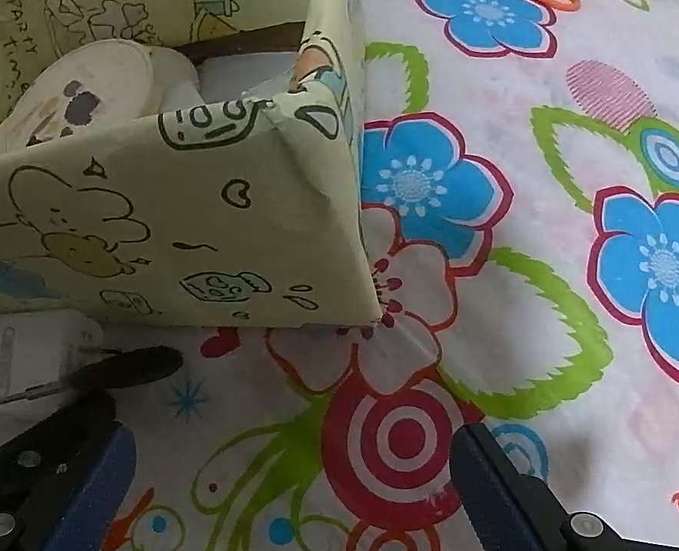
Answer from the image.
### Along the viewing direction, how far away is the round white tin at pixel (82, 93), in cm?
15.7 centimeters

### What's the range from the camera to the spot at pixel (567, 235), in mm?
169 millimeters

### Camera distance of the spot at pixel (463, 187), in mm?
181 millimeters

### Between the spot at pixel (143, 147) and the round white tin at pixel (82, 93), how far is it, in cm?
12.0 centimeters

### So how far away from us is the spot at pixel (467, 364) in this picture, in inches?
5.9 inches

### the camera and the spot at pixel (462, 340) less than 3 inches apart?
No

